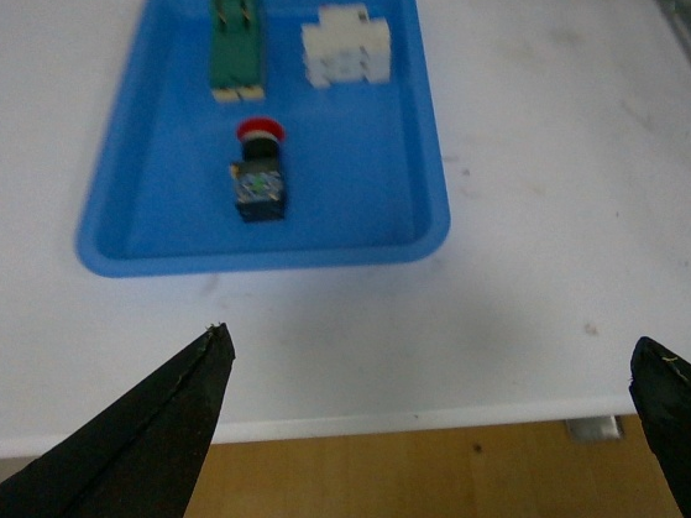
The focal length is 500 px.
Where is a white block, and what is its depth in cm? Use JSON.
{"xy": [346, 46], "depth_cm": 41.2}
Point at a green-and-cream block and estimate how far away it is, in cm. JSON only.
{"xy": [235, 37], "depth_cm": 42.5}
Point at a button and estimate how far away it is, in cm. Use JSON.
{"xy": [260, 172], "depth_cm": 34.8}
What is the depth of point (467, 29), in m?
0.482
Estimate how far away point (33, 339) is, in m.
0.324
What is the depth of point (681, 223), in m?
0.377
